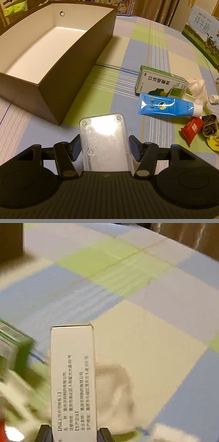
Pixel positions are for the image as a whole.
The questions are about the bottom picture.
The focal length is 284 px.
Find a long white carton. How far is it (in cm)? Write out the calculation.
Position in the image: (73, 392)
Endpoints: (51, 419), (96, 418)
Span in pixels = √((96 − 51)² + (419 − 418)²) = 45 px
Actual span ≈ 2.1 cm
Depth = focal length × actual span / span in pixels = 284 × 2.1 / 45 = 13.3 cm
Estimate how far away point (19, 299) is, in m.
0.39
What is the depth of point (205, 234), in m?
1.23
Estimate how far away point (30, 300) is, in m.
0.39
